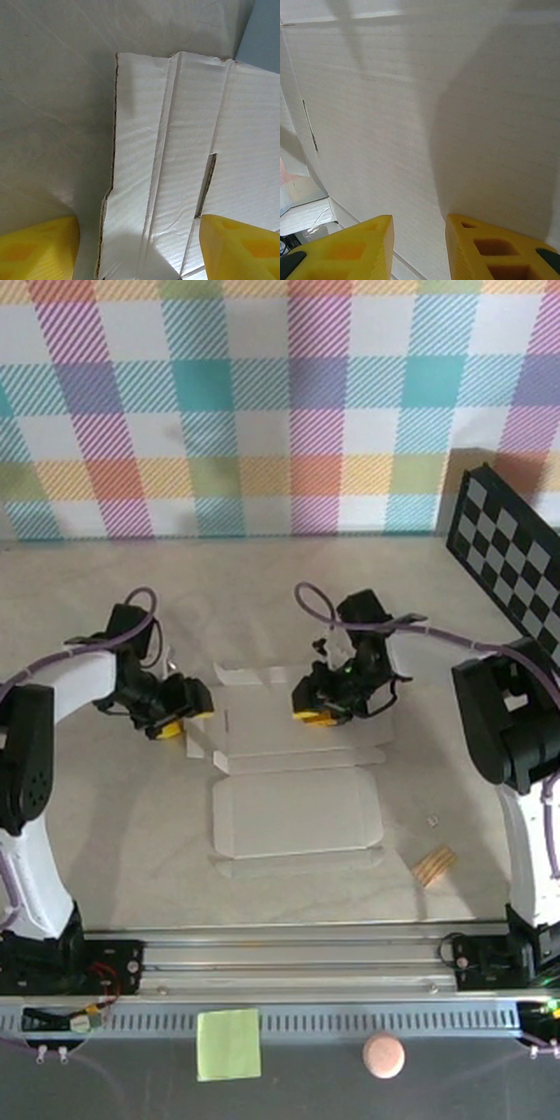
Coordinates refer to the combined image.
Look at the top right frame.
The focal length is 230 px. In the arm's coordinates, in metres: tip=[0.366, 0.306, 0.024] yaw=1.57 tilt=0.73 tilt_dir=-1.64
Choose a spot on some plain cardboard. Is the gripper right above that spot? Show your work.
Plain cardboard: at (406, 105)
Going straight down, the gripper lands at: (434, 215)
Error right in the picture ≈ -0.011 m
Error up in the picture ≈ 0.047 m
Picture right, in the arm's axes = (cos(yaw), sin(yaw)) = (cos(1.57), sin(1.57)) = (0.001, 1.000)
Picture up, in the arm's axes = (-sin(yaw), cos(yaw)) = (-1.000, 0.001)
Move = error right · picture right + error up · picture up = -0.011 · (0.001, 1.000) + 0.047 · (-1.000, 0.001) = (-0.047, -0.011) m
Target = tip + move = (0.366, 0.306) + (-0.047, -0.011) = (0.319, 0.295) m
Distance to move = √((-0.047)² + (-0.011)²) = 0.048 m
Lined up (within 0.02 m)? 0.048 ≥ 0.02, so no
